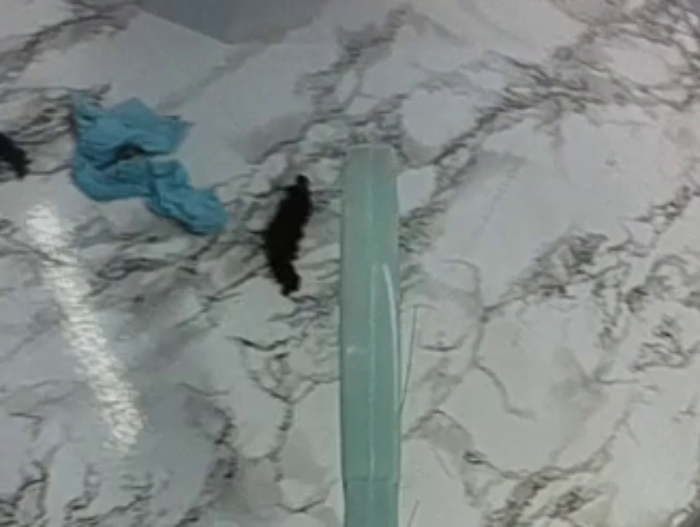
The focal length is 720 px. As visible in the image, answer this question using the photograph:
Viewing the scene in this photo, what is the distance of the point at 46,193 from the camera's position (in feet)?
1.24

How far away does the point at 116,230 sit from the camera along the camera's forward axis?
1.272 feet

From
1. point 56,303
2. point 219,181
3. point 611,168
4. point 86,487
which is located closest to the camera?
point 86,487

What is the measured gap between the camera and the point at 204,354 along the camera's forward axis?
0.38 metres

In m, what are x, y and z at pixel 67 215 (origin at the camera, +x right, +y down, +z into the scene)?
(-0.156, -0.028, 0.380)

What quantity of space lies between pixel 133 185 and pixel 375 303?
11.68 inches

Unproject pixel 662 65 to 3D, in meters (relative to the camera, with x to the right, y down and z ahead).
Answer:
(0.291, -0.188, 0.618)

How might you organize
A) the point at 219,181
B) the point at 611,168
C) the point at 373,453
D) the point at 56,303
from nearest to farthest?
the point at 373,453 → the point at 56,303 → the point at 219,181 → the point at 611,168

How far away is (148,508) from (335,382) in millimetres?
126

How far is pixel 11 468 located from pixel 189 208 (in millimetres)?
167

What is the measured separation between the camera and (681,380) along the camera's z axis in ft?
1.65

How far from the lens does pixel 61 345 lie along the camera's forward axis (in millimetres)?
358

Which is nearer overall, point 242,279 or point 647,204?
point 242,279

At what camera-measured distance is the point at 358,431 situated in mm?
115

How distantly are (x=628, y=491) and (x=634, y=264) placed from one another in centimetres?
17.1

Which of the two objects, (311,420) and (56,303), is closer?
(56,303)

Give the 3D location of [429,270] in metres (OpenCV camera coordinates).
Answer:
(0.049, 0.005, 0.451)

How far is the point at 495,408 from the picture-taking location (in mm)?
437

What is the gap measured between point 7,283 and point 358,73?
264 mm

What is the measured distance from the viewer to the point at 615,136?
1.828 ft

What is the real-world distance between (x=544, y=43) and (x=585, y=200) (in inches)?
5.52

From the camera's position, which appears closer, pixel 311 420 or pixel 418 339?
pixel 311 420

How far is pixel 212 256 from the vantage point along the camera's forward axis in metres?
0.40
